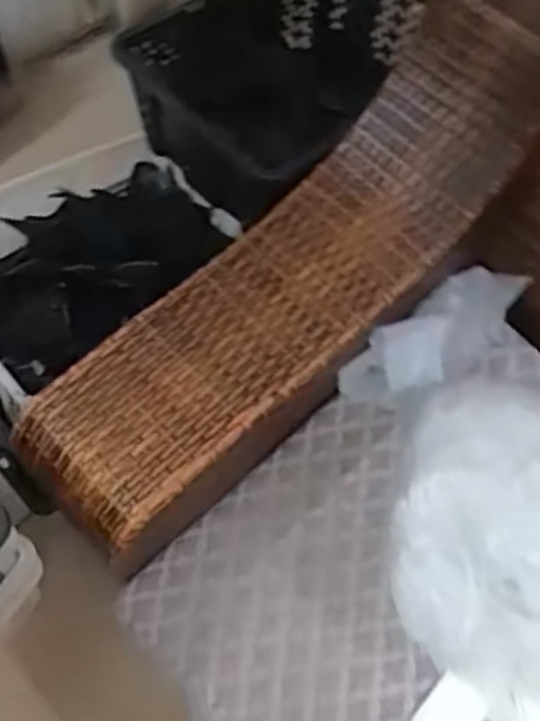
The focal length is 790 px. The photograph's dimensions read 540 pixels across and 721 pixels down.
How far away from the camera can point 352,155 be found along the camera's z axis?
3.327 ft

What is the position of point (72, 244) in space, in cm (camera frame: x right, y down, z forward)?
(-30.6, -18.0, 120.5)

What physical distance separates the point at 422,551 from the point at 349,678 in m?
0.21

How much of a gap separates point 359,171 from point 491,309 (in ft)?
0.87

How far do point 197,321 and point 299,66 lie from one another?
663mm

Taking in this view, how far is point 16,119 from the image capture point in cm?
168.3

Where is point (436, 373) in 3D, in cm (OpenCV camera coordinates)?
(21.3, 1.6, 102.8)

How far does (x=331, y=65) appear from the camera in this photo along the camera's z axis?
141.0 cm

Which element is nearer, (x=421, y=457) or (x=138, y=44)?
(x=421, y=457)

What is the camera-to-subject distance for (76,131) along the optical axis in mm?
1708

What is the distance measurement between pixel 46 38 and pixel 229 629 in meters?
1.63

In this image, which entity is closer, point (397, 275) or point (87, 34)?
point (397, 275)

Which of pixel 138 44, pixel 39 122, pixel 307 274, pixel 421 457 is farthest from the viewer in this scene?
pixel 39 122

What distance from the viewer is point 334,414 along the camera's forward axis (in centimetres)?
105.5

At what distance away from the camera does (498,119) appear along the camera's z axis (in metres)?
0.93

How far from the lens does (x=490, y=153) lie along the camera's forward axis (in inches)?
37.37

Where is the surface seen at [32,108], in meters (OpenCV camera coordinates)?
(-0.512, -0.545, 1.673)

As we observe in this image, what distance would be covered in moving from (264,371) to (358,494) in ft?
0.69

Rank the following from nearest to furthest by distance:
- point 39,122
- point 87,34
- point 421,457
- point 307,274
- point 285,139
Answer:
point 421,457, point 307,274, point 285,139, point 39,122, point 87,34

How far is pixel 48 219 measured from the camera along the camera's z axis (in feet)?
3.94

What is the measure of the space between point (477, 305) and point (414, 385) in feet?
0.52

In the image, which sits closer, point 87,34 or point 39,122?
point 39,122

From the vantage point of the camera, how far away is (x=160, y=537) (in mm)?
953
